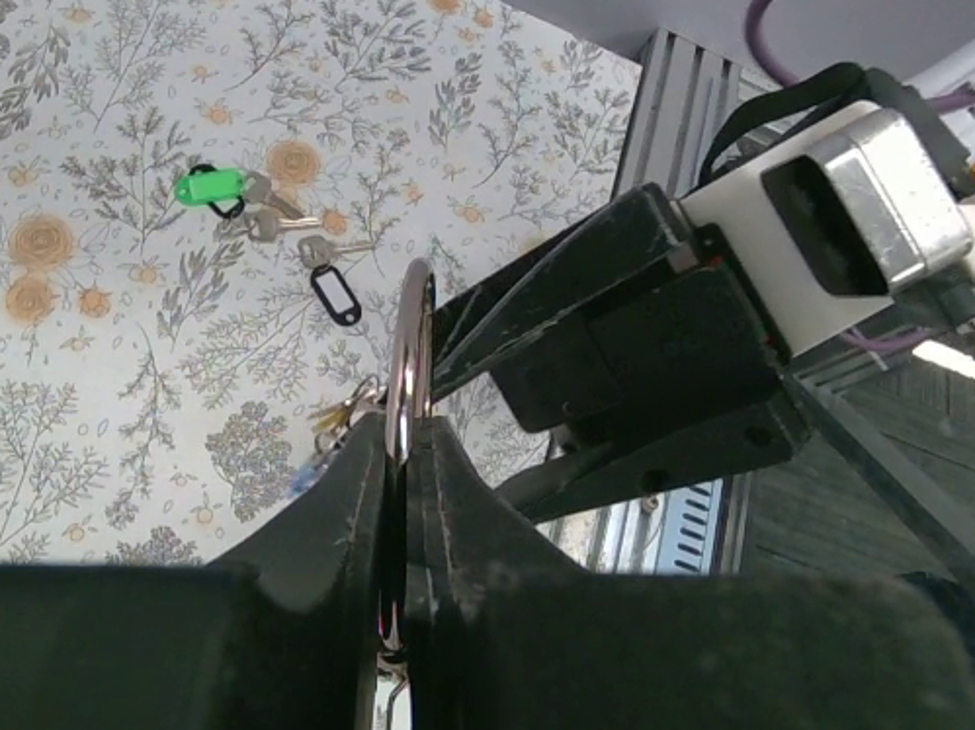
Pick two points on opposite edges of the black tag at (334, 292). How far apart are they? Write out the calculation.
True size ≈ 4.7 cm
Edges: (319, 268), (354, 325)
Apparent size = √((354 − 319)² + (325 − 268)²) = 67 px
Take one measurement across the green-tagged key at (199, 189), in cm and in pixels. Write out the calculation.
True size ≈ 4.7 cm
Edges: (174, 193), (242, 183)
Apparent size = √((242 − 174)² + (193 − 183)²) = 69 px
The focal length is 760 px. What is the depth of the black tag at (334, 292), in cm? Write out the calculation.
Depth = focal length × true size ÷ apparent size = 760 × 4.7 ÷ 67 = 53.3 cm
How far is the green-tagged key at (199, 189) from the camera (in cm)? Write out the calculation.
Depth = focal length × true size ÷ apparent size = 760 × 4.7 ÷ 69 = 51.8 cm
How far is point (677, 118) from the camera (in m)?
0.675
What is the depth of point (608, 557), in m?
0.512
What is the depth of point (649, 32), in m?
0.723
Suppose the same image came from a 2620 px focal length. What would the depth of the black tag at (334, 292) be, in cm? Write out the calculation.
Depth = focal length × true size ÷ apparent size = 2620 × 4.7 ÷ 67 = 183.8 cm
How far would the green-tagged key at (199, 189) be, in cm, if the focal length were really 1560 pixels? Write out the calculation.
Depth = focal length × true size ÷ apparent size = 1560 × 4.7 ÷ 69 = 106.3 cm
